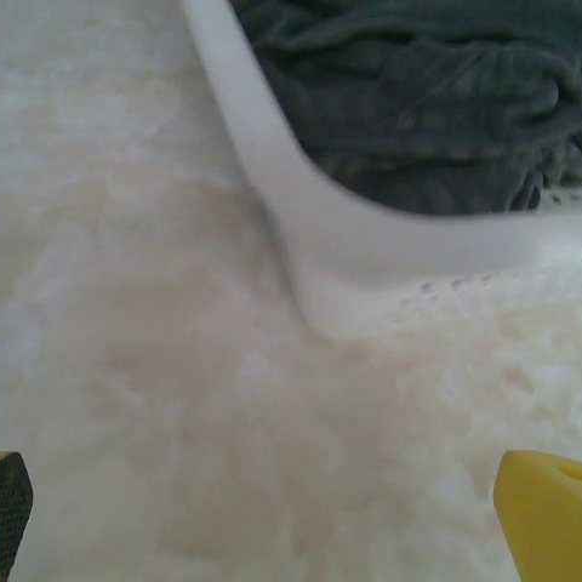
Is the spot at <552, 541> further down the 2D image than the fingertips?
Yes.

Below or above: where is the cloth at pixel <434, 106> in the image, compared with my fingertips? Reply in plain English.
The cloth at pixel <434, 106> appears above the fingertips in the image.

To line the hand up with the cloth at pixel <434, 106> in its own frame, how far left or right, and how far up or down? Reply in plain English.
The in-plane displacement from the gripper axis to the cloth at pixel <434, 106> amounts to 0.07 meters right and 0.06 meters up.

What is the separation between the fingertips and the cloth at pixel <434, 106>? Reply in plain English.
The separation between the fingertips and the cloth at pixel <434, 106> measures 0.15 meters.

